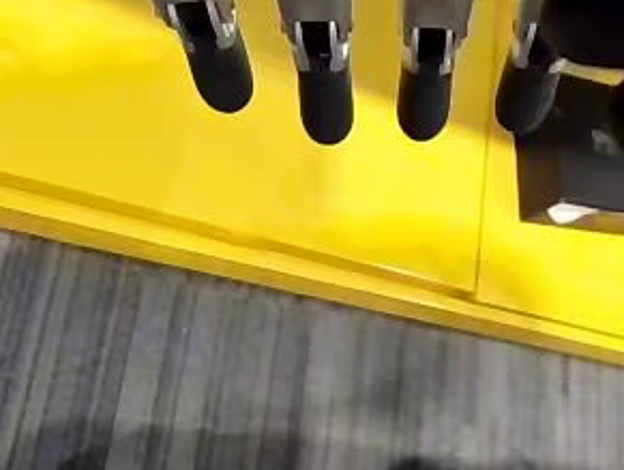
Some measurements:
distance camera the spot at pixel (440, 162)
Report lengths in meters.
0.467 m from the camera.
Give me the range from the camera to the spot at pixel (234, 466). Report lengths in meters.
That's 0.601 m.
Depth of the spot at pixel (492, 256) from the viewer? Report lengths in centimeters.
Approximately 46.4 cm.
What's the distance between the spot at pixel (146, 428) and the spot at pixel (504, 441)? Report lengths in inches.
They're about 13.8 in apart.
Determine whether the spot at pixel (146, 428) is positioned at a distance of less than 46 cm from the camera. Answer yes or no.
no
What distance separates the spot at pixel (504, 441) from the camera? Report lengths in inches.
I'd estimate 26.1 in.
